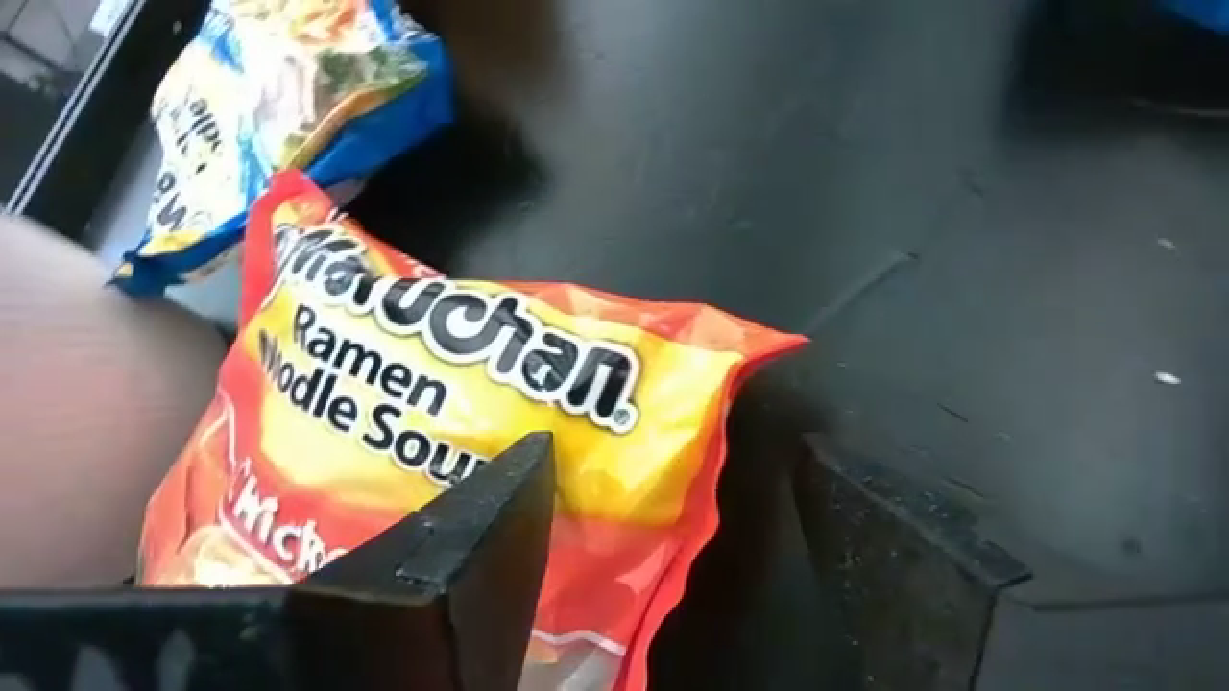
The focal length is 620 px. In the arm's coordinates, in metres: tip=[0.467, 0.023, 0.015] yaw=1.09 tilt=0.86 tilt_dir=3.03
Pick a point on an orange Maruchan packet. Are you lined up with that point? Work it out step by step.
Orange Maruchan packet: pixel (481, 415)
Going straight down, the gripper lands at: (677, 460)
Offset right in the picture ≈ -0.028 m
Offset up in the picture ≈ 0.007 m
Picture right, in the arm's axes = (cos(yaw), sin(yaw)) = (cos(1.09), sin(1.09)) = (0.462, 0.887)
Picture up, in the arm's axes = (-sin(yaw), cos(yaw)) = (-0.887, 0.462)
Move = offset right · picture right + offset up · picture up = -0.028 · (0.462, 0.887) + 0.007 · (-0.887, 0.462) = (-0.019, -0.022) m
Goal = tip + move = (0.467, 0.023) + (-0.019, -0.022) = (0.448, 0.001) m
Distance to move = √((-0.019)² + (-0.022)²) = 0.029 m
Lined up (within 0.02 m)? 0.029 ≥ 0.02, so no
